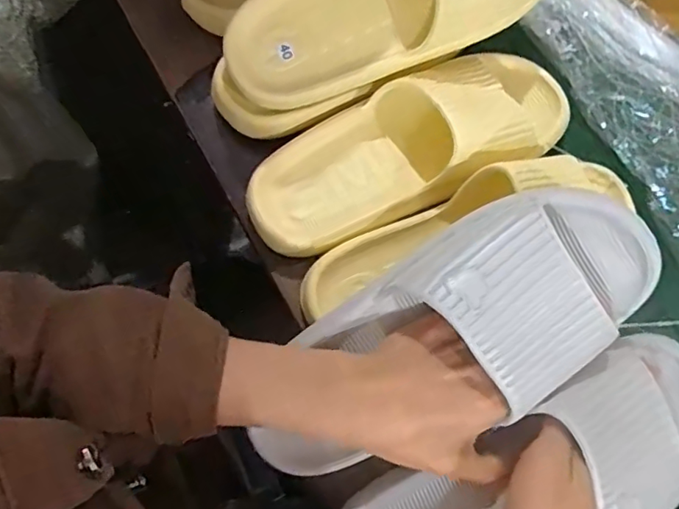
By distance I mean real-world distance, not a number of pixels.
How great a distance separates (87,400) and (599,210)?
1.032ft

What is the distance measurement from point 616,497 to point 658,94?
1.040 feet

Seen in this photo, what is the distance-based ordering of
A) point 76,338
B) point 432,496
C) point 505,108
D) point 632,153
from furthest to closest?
point 632,153
point 505,108
point 432,496
point 76,338

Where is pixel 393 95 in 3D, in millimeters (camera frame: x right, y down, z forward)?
(40, -117, 415)

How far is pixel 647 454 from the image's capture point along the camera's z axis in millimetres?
338

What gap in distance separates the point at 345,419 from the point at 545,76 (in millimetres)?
305

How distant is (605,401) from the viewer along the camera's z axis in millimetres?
339

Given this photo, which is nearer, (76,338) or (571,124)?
(76,338)

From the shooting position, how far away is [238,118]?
1.395 feet

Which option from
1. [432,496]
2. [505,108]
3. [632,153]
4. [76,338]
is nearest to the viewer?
[76,338]

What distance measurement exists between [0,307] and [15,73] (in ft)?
0.68

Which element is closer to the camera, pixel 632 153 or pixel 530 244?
pixel 530 244

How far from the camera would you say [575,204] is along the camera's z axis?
1.109 ft

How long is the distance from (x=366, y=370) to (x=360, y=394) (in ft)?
0.05

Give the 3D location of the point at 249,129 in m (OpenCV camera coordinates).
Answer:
(-0.068, -0.095, 0.428)

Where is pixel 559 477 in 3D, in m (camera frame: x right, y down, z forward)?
(0.120, 0.122, 0.310)

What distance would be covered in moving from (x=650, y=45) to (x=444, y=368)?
33.9 centimetres

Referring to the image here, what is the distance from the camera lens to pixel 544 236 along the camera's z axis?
0.33m

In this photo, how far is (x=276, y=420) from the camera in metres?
0.32

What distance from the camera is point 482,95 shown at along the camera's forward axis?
40.7 cm

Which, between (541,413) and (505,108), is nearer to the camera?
(541,413)

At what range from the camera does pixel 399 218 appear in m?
0.41

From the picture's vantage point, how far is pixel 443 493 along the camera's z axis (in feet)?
1.18
